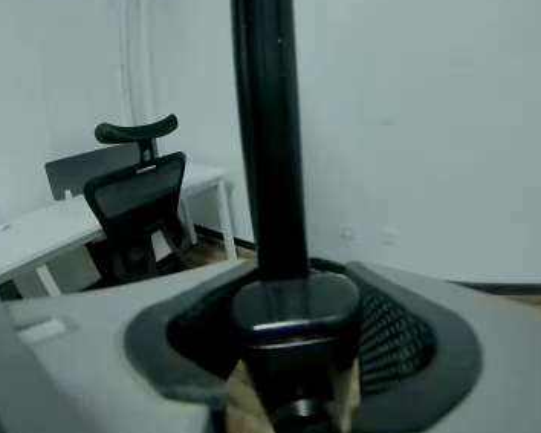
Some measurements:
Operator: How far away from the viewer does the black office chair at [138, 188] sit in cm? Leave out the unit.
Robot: 99.7
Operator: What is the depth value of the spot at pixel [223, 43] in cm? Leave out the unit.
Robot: 130.4
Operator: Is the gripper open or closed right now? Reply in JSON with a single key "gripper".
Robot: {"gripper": "open"}
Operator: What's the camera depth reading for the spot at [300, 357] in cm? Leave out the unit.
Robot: 8.2
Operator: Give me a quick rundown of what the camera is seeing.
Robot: It's an indoor room with plain pale walls and a dark baseboard. A white desk with a monitor and a seat pulled up to it is on the left, and a black vertical post with dark gripper parts fills the middle foreground.
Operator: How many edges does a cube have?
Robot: A cube has 12 edges.
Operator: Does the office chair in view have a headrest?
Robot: Yes, there is a curved black headrest on top of the chair.
